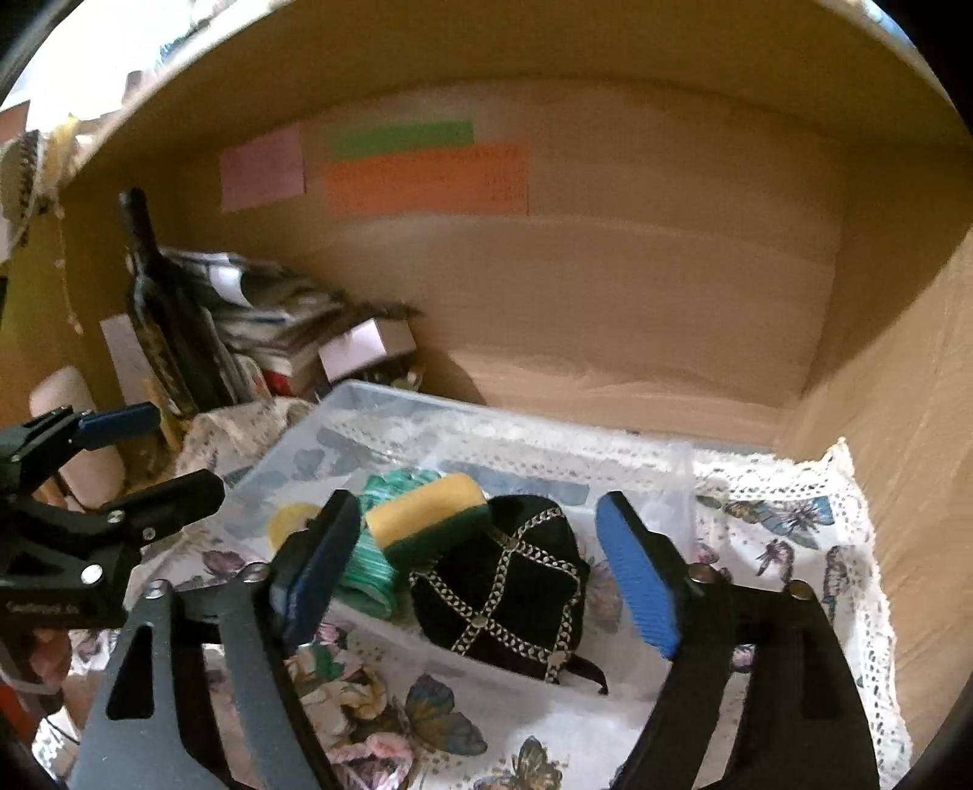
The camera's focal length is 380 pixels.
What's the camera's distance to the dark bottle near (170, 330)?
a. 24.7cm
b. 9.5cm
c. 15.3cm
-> a
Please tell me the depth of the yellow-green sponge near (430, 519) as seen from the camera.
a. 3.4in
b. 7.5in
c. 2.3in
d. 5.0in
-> b
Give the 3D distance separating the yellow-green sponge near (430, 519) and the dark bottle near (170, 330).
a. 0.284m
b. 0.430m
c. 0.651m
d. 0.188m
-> a
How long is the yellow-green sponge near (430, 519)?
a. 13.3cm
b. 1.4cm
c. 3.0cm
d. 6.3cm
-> d
